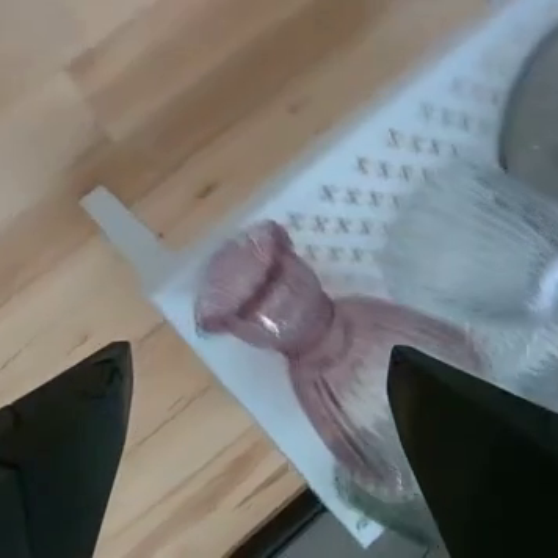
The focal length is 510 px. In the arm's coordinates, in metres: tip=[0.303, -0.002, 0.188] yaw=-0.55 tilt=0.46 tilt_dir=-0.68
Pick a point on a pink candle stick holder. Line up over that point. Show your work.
Pink candle stick holder: at (300, 329)
Spot straight below the gripper: (71, 176)
Error right in the picture ≈ 0.040 m
Error up in the picture ≈ -0.023 m
Picture right, in the arm's axes = (cos(yaw), sin(yaw)) = (cos(-0.55), sin(-0.55)) = (0.853, -0.523)
Picture up, in the arm's axes = (-sin(yaw), cos(yaw)) = (0.523, 0.853)
Move = error right × picture right + error up × picture up = 0.040 × (0.853, -0.523) + (-0.023) × (0.523, 0.853) = (0.022, -0.041) m
Target = tip + move = (0.303, -0.002) + (0.022, -0.041) = (0.325, -0.043) m
Length of the move = √(0.022² + (-0.041)²) = 0.047 m
Lined up before moving (within 0.02 m)? 0.047 ≥ 0.02, so no
